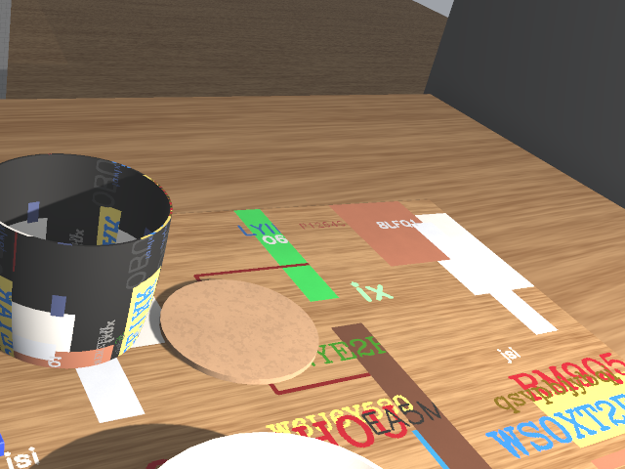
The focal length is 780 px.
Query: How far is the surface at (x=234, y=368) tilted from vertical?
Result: 90°
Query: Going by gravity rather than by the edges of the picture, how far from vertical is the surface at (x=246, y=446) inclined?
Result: 34°
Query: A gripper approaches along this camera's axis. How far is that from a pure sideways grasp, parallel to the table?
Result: 28°
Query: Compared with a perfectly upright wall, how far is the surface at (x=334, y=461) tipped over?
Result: 35°
